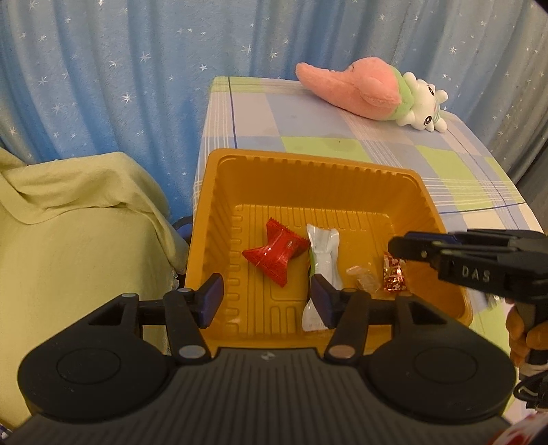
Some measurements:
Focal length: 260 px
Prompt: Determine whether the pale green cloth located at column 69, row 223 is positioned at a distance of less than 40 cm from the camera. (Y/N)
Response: N.

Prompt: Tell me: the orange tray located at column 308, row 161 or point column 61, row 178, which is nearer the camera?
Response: The orange tray located at column 308, row 161.

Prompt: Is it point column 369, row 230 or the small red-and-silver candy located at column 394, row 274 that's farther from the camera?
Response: Point column 369, row 230.

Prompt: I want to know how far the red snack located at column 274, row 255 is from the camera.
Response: Approximately 24.1 cm.

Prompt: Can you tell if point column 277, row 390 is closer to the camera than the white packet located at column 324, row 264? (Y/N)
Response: Y.

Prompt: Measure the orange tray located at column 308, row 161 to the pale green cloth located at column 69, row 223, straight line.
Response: Approximately 76.5 cm.

